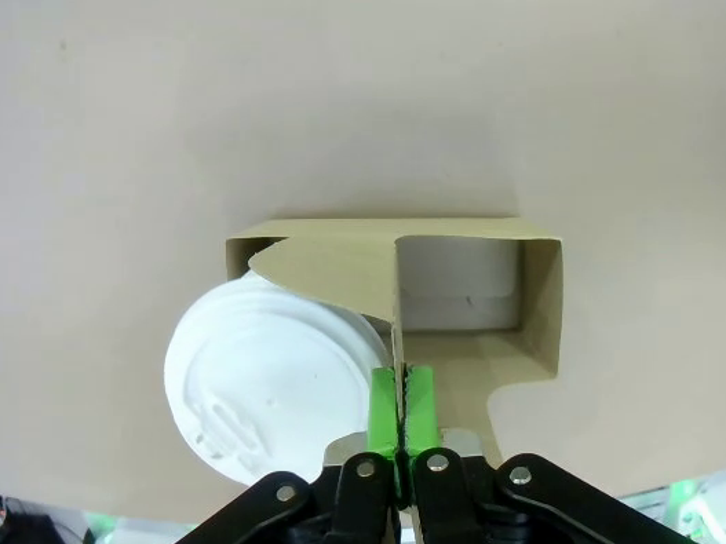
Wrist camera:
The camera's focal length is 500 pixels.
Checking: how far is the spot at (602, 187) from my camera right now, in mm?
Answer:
329mm
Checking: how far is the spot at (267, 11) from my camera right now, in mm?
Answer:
306mm
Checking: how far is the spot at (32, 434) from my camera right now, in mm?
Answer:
404mm
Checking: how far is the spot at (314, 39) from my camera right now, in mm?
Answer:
311mm
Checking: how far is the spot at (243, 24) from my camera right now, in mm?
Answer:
309mm
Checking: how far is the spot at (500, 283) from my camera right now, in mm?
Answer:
349mm
